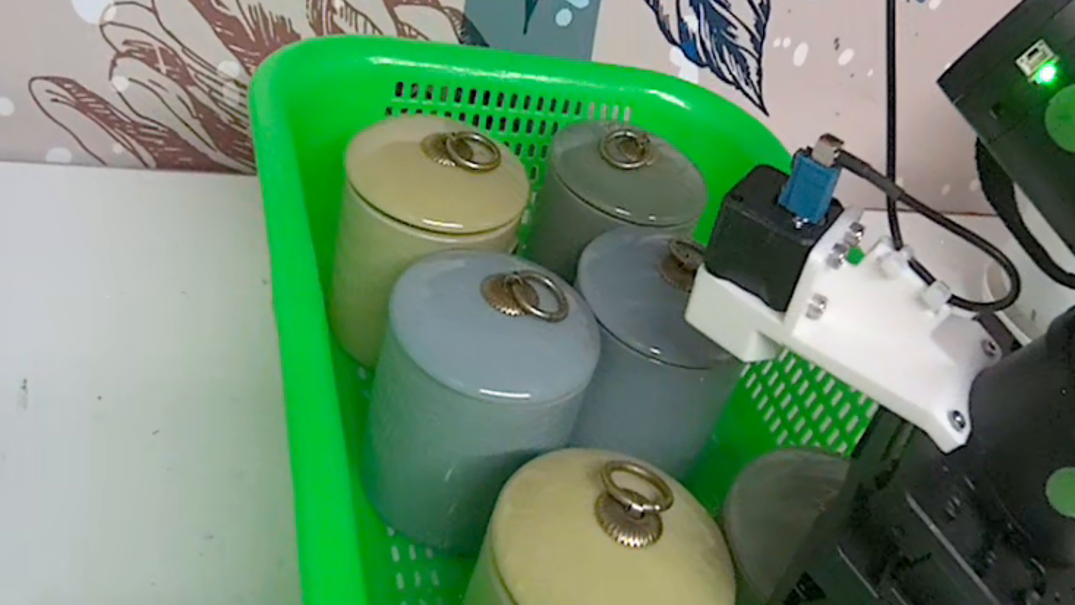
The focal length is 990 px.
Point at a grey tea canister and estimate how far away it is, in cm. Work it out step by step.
Position in the image: (489, 352)
Edge pixels: (445, 550), (509, 256)
Span in the image = sqrt((509 - 445)^2 + (550 - 256)^2) = 301 px
Physical span ≈ 10.9 cm
Depth = focal length * physical span / span in the image = 990 * 10.9 / 301 = 35.9 cm
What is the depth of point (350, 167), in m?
0.409
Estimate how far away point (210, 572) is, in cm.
35.7
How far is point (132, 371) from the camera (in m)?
0.411
